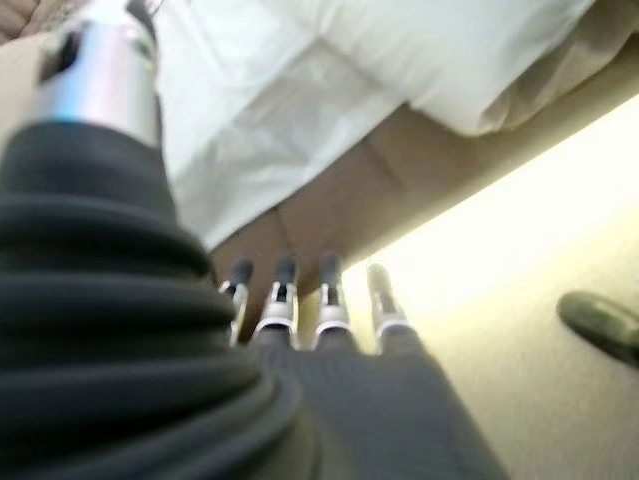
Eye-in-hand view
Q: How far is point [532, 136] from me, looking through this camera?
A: Around 410mm.
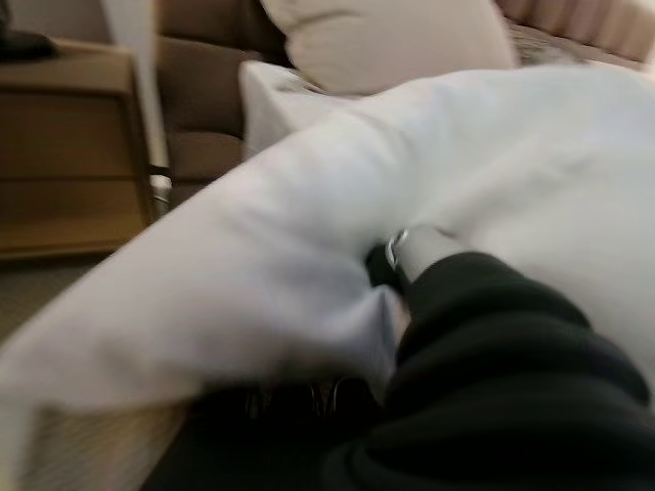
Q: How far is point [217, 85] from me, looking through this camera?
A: Around 764mm.
